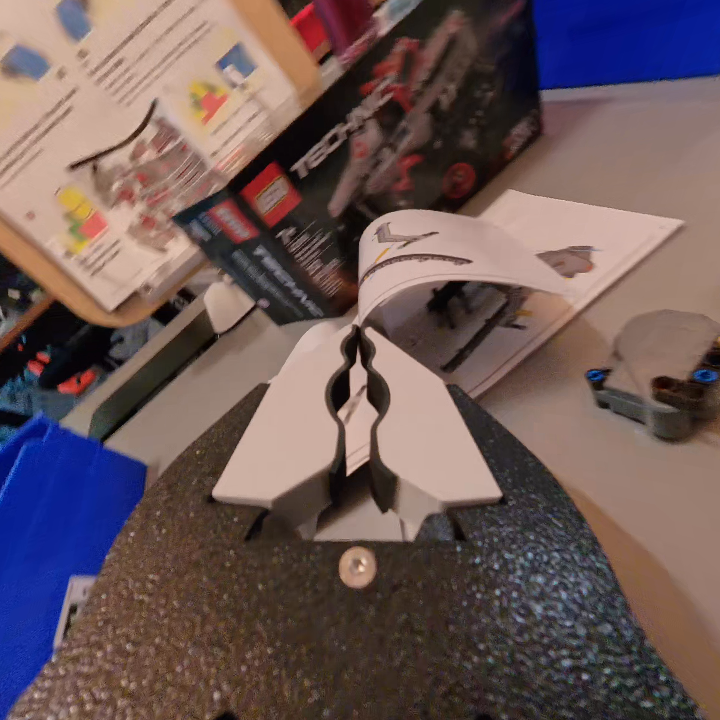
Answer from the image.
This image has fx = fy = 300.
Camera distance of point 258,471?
3 in
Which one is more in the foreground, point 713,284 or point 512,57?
Point 713,284
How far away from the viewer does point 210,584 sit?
2 in
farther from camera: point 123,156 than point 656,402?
Yes
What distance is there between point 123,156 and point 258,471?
14 in
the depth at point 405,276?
5 in
